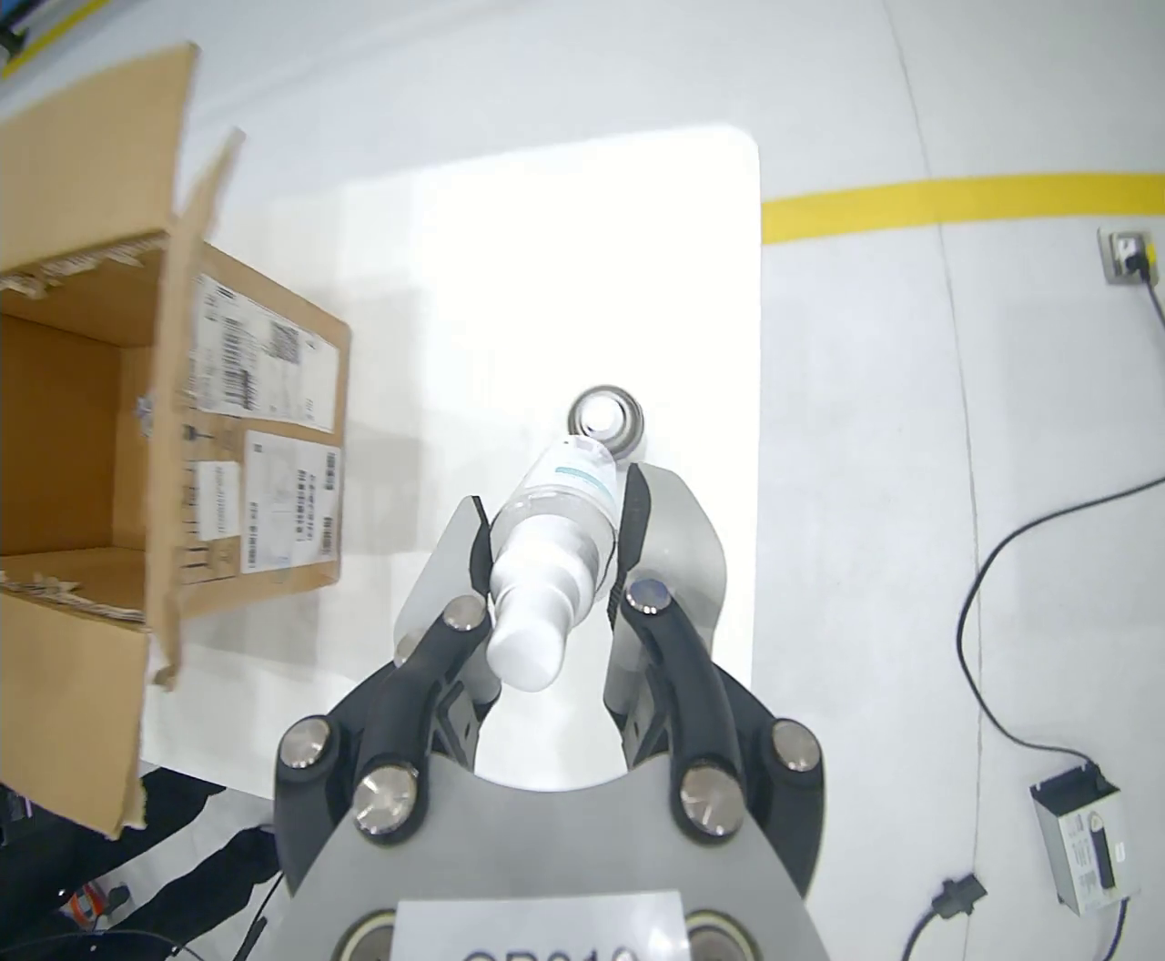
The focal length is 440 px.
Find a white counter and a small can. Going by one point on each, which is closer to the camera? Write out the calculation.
White counter: at (565, 271), depth ≈ 34.7 cm
Small can: at (603, 420), depth ≈ 23.8 cm
Compare the depths: 23.8 < 34.7
Closer: small can
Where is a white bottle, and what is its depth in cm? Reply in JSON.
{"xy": [546, 564], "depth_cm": 9.3}
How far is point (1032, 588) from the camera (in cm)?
71.5
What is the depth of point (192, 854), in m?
1.190
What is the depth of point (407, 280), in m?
0.379
